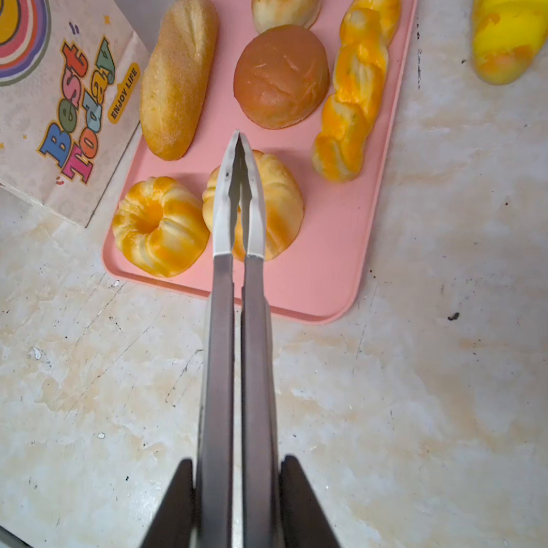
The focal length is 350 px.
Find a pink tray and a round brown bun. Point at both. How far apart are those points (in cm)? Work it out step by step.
Pink tray: at (313, 276), depth ≈ 29.8 cm
Round brown bun: at (282, 67), depth ≈ 31.3 cm
Offset in the image plane ≈ 17.8 cm
Depth offset = 31.3 − 29.8 = 1.5 cm
Straight-line distance = √(offset in the image plane² + depth offset²) = √(17.8² + 1.5²) = 17.9 cm
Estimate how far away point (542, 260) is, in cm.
24.5
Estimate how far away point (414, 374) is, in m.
0.254
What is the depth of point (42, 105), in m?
0.330
